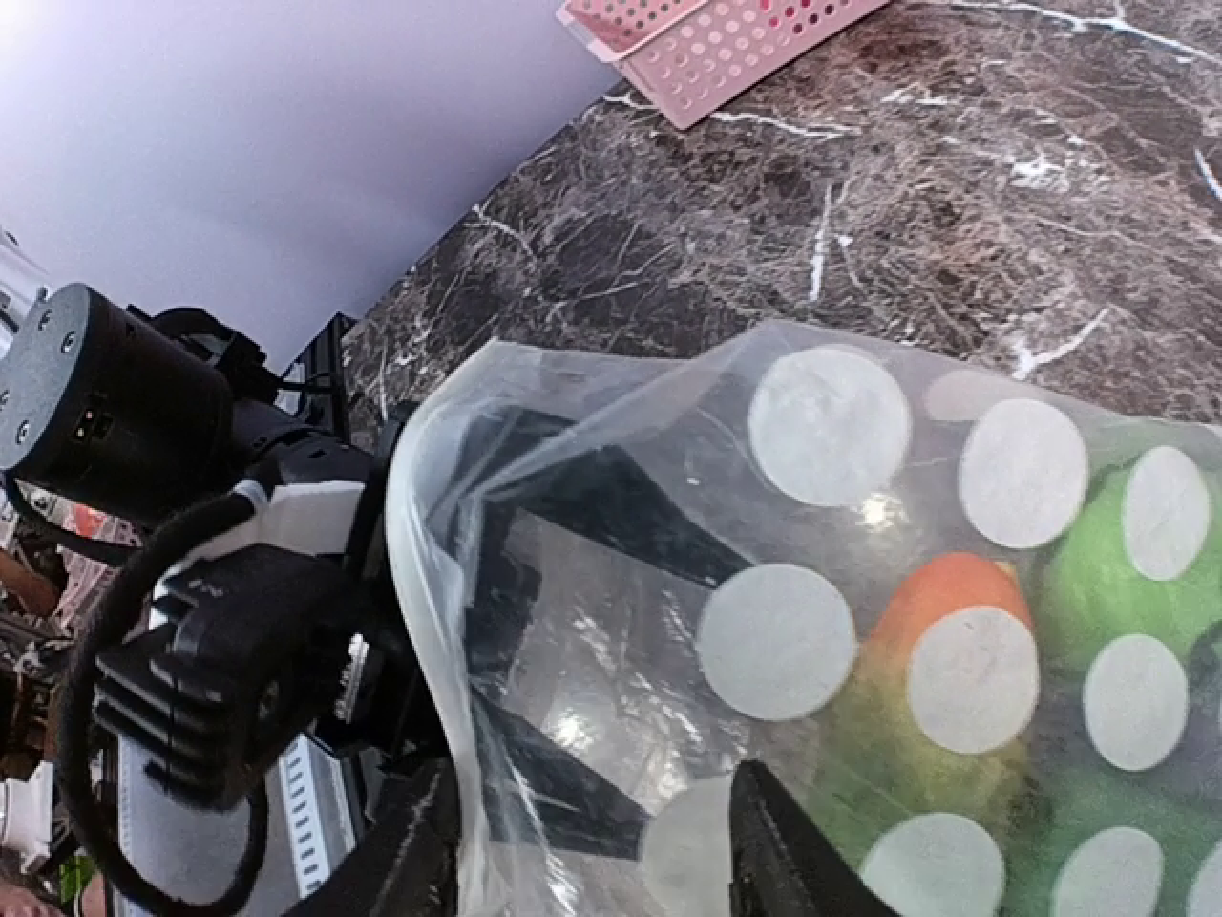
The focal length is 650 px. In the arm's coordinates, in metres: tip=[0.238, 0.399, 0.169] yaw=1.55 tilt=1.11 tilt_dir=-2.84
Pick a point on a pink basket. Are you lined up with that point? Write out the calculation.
Pink basket: at (690, 52)
Where the gripper would land if lowered vertically: (831, 796)
Error right in the picture ≈ 0.019 m (as if seen from straight overhead; perspective puts the point's pixel left of the landing spot)
Error up in the picture ≈ 0.436 m
Picture right, in the arm's axes = (cos(yaw), sin(yaw)) = (cos(1.55), sin(1.55)) = (0.021, 1.000)
Picture up, in the arm's axes = (-sin(yaw), cos(yaw)) = (-1.000, 0.021)
Move = error right · picture right + error up · picture up = 0.019 · (0.021, 1.000) + 0.436 · (-1.000, 0.021) = (-0.436, 0.028) m
New position = tip + move = (0.238, 0.399) + (-0.436, 0.028) = (-0.198, 0.427) m
Distance to move = √((-0.436)² + 0.028²) = 0.437 m
Lined up (within 0.02 m)? 0.437 ≥ 0.02, so no
